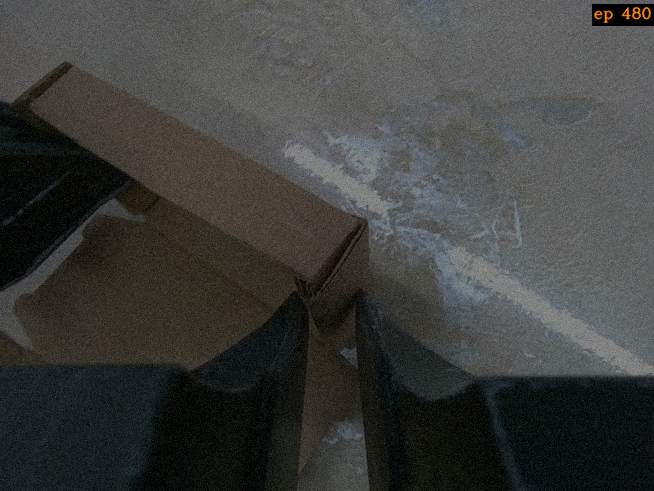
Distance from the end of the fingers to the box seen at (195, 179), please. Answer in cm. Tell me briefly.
Something like 6.3 cm.
